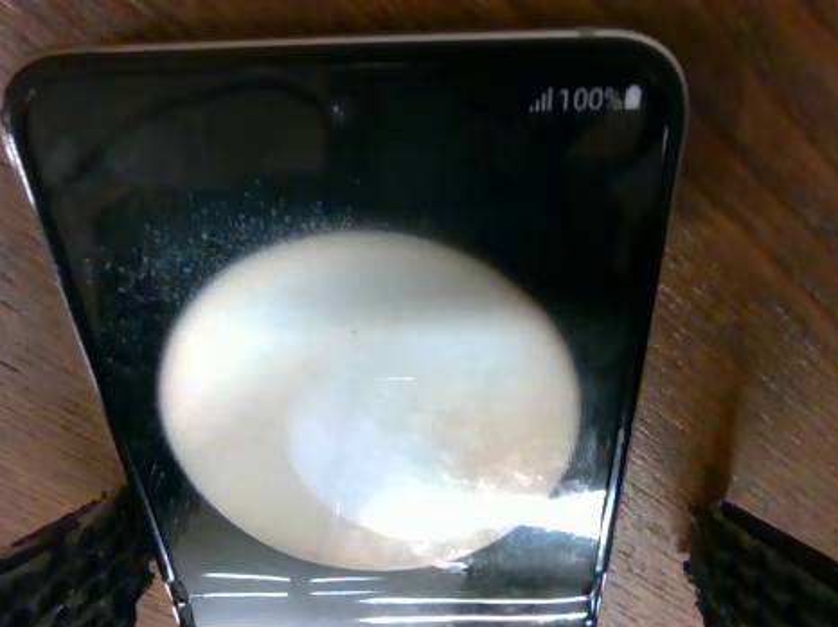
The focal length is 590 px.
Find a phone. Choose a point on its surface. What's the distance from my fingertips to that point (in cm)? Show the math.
Where the fingertips would meet: at (426, 531), depth ≈ 9.5 cm
Phone: at (353, 214), depth ≈ 6.7 cm
Ahead = object depth − fingertip depth = 6.7 − 9.5 = -2.8 cm
Right of the fingertips ≈ -0.8 cm
Down from the fingertips ≈ -4.6 cm
Total distance = √(ahead² + right² + down²) = √((-2.8)² + (-0.8)² + (-4.6)²) = 5.4 cm
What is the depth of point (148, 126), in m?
0.063
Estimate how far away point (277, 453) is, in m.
0.082
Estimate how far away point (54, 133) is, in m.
0.064
